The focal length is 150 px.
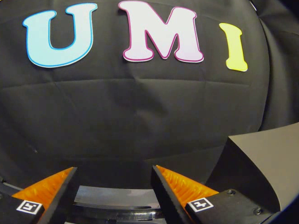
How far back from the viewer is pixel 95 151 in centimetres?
58.1

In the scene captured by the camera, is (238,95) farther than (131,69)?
Yes

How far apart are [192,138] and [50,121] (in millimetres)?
631

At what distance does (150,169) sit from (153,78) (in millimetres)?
477

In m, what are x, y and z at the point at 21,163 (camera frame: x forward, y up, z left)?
(0.516, -0.321, 0.647)

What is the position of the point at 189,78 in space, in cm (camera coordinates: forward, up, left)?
(58.1, 15.3, -16.6)

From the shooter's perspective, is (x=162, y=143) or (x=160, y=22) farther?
(x=162, y=143)

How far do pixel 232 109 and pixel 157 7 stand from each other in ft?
2.094

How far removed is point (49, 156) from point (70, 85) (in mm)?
394

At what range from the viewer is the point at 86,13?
40.7cm

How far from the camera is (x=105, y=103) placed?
534 millimetres

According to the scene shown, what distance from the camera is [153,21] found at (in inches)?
18.77

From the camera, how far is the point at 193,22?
1.677ft

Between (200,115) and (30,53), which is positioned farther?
(200,115)

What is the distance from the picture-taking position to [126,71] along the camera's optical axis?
0.515 m

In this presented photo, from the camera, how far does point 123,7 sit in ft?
1.410

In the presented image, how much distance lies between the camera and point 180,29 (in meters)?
0.511

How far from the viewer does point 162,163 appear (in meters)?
0.677

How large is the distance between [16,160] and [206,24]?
121.6 centimetres

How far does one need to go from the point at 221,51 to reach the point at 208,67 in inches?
5.29

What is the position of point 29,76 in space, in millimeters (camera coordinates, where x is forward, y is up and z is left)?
(422, 167, 456)
